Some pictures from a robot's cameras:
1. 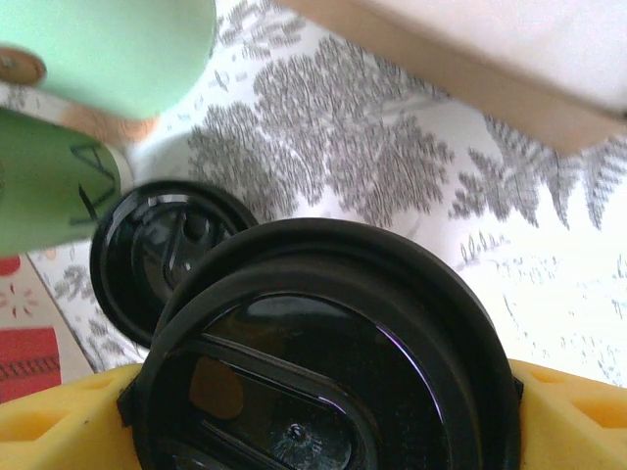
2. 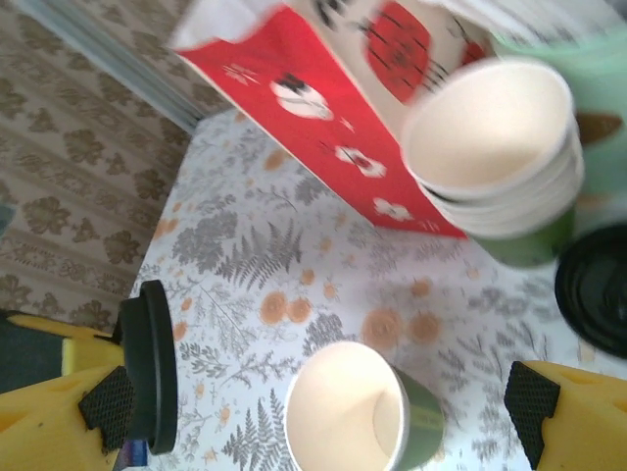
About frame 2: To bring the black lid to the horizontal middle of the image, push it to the left.
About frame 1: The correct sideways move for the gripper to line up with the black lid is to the left.
